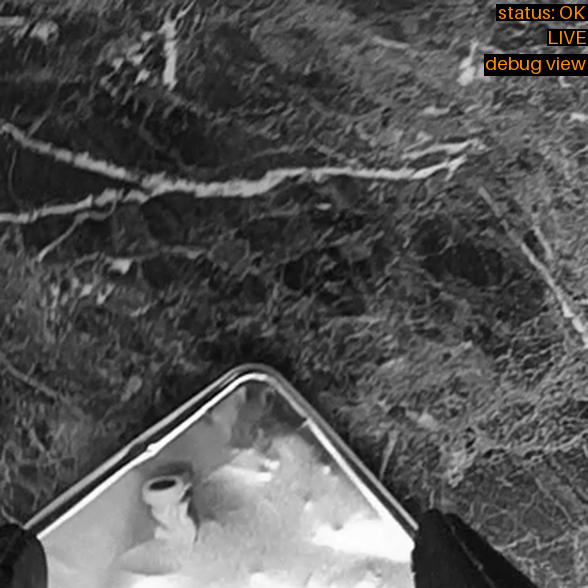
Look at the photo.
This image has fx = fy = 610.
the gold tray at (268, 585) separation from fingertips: 0.171 m
